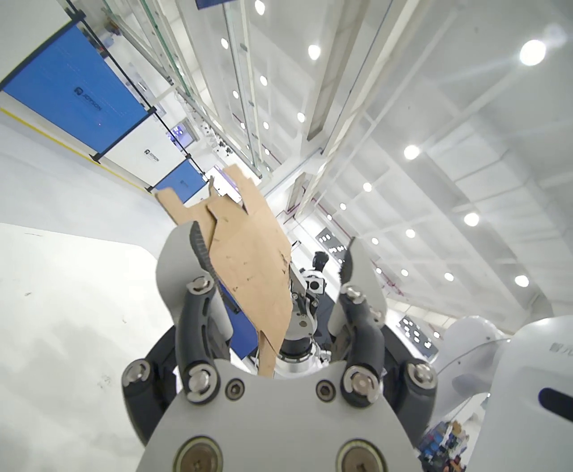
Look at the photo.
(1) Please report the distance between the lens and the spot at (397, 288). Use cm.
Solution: 712.8 centimeters.
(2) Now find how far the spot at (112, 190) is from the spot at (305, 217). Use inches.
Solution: It comes to 226.3 inches.
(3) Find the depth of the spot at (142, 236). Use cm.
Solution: Roughly 244.0 centimeters from the viewpoint.
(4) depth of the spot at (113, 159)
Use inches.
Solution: About 120.7 inches from the camera.
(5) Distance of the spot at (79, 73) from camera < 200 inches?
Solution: yep
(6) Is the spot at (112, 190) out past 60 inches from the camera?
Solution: yep
